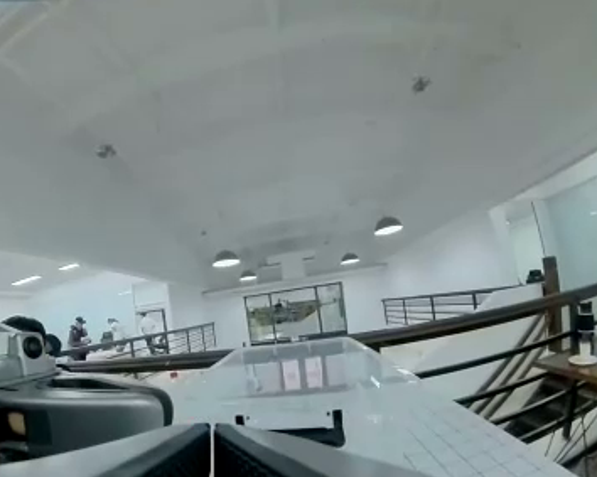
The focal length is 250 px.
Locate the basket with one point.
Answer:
(309, 371)

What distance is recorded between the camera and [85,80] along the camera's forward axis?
1.754 m

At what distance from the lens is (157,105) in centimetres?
246.7

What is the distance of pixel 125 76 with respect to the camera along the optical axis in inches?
77.90

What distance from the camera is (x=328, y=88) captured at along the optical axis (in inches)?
122.85

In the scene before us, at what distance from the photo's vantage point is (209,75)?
2.420m

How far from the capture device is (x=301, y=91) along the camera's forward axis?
307.2 centimetres

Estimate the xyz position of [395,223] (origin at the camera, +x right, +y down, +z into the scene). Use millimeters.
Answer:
(1737, -301, 4759)

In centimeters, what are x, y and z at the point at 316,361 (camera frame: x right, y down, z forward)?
(8.2, 43.3, 85.9)

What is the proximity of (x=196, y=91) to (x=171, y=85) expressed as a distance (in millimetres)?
292

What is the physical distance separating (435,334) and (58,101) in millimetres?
3547

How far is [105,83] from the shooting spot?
1.915 m

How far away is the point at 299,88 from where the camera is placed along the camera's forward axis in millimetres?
3016

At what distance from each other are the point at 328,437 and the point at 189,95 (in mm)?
3164
